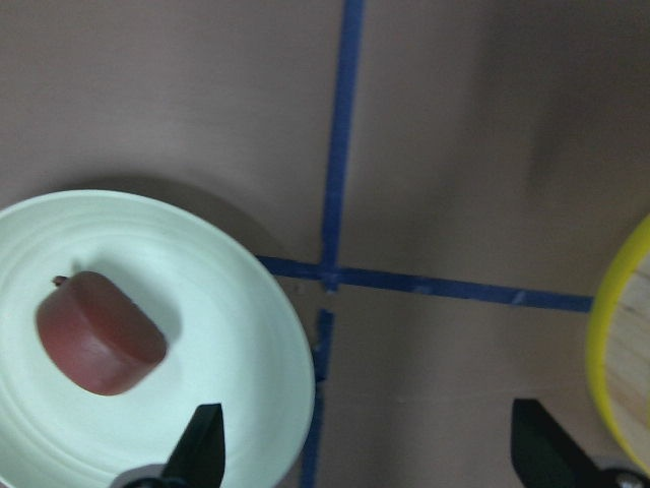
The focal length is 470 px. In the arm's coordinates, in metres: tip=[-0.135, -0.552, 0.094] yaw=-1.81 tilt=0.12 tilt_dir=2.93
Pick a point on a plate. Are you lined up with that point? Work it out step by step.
Plate: pixel (238, 355)
Spot straight below the gripper: (350, 305)
Offset right in the picture ~ -0.063 m
Offset up in the picture ~ -0.025 m
Picture right, in the arm's axes = (cos(yaw), sin(yaw)) = (cos(-1.81), sin(-1.81)) = (-0.237, -0.972)
Picture up, in the arm's axes = (-sin(yaw), cos(yaw)) = (0.972, -0.237)
Move = offset right * picture right + offset up * picture up = -0.063 * (-0.237, -0.972) + (-0.025) * (0.972, -0.237) = (-0.009, 0.067) m
Target = tip + move = (-0.135, -0.552) + (-0.009, 0.067) = (-0.144, -0.485) m
Length of the move = sqrt((-0.009)**2 + 0.067**2) = 0.068 m
Lined up (within 0.02 m)? 0.068 >= 0.02, so no
